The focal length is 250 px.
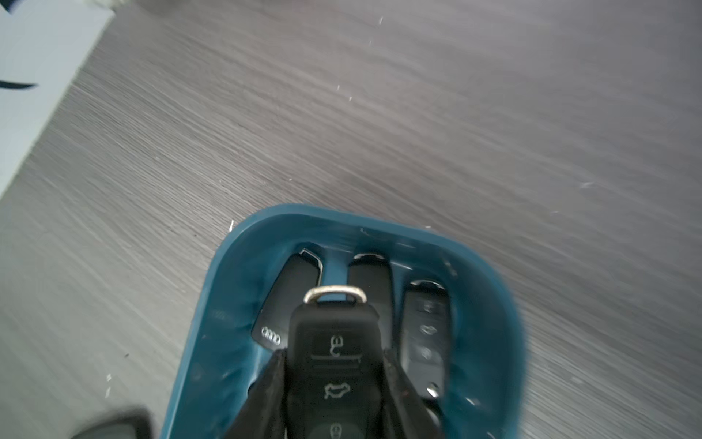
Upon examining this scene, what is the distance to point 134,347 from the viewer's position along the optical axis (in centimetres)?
21.2

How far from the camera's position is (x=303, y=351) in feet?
0.260

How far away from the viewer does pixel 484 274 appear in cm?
11.7

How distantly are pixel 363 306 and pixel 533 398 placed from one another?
0.158 metres

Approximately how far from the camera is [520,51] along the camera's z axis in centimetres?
19.6

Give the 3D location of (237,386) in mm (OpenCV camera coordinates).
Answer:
(-68, 102, 162)

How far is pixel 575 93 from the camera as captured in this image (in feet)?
0.607

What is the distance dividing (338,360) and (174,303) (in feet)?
0.642

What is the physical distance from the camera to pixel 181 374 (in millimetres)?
123

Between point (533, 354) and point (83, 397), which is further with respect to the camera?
point (83, 397)

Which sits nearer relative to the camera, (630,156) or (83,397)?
(630,156)

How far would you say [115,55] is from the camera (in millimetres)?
267

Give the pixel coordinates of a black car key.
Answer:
[335, 315]

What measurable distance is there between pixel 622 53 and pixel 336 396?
29.2 cm

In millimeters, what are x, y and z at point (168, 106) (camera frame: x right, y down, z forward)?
(-172, -106, 244)

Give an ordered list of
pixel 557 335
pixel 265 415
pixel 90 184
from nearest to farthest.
pixel 265 415 < pixel 557 335 < pixel 90 184

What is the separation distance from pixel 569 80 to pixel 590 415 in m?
0.217

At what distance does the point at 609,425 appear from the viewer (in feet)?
0.502

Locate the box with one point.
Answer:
(494, 304)
